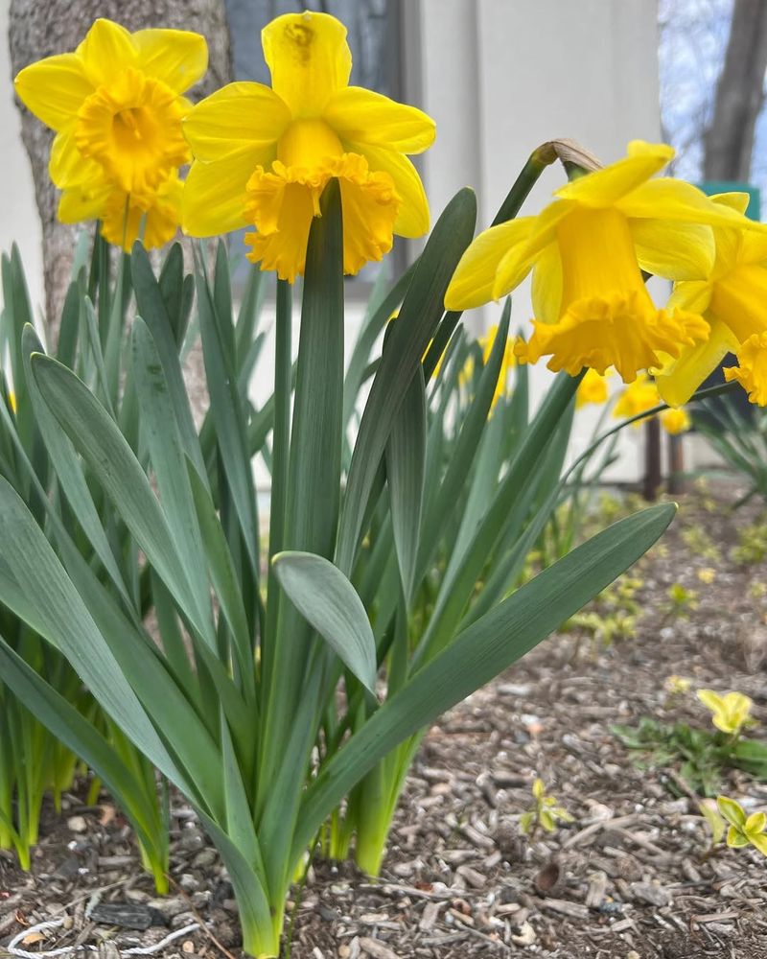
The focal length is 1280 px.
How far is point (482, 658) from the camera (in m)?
0.482
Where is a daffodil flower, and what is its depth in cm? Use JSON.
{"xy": [600, 265], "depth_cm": 44.0}
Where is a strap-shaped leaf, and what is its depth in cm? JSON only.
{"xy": [483, 656], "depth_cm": 48.2}
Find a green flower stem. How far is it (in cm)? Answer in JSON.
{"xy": [279, 461], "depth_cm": 52.5}
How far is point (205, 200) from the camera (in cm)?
47.6
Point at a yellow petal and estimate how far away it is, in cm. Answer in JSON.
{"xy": [618, 175], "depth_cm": 41.7}
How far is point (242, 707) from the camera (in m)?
0.544
